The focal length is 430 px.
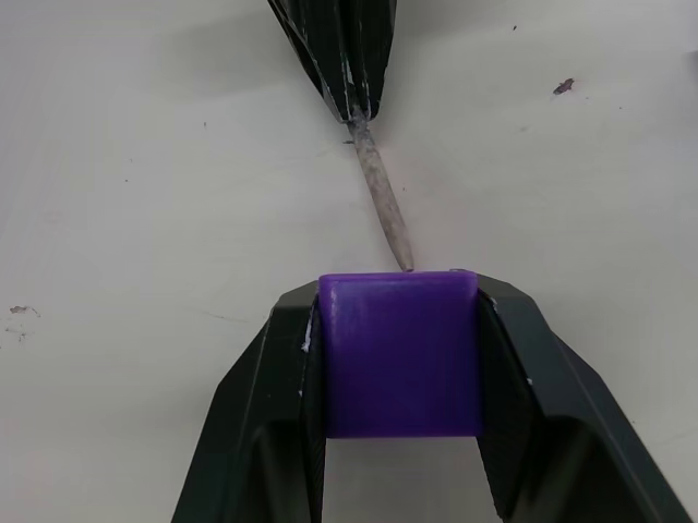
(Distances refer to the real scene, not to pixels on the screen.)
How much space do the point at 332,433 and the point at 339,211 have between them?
2.17 inches

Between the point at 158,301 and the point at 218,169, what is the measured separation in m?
0.038

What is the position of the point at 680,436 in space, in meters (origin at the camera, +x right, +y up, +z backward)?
(0.071, -0.038, -0.091)

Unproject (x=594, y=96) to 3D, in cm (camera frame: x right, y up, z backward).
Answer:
(7.0, 4.6, -12.0)

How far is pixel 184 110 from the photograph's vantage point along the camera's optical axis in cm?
12.3

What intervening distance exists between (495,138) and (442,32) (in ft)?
0.129

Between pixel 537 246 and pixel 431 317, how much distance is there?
0.045 metres

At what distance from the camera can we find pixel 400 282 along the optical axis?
0.258 feet

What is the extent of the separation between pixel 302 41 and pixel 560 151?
0.073 m

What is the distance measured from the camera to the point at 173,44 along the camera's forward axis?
13.0cm

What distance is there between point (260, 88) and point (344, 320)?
0.080 m

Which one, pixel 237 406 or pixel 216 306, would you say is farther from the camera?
pixel 216 306

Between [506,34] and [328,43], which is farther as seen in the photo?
[506,34]

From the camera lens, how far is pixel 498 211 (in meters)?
0.109

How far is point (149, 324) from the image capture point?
0.340 feet

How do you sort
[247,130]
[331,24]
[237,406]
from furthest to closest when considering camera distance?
[247,130]
[331,24]
[237,406]

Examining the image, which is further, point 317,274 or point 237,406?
point 317,274

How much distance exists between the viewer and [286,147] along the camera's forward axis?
11.7 centimetres

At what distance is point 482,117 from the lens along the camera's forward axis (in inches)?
4.66

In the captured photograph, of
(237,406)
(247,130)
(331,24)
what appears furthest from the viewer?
(247,130)

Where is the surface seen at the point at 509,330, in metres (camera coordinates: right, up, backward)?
(0.026, -0.012, -0.068)

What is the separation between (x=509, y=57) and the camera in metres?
0.125

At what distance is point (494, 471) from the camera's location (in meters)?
0.072
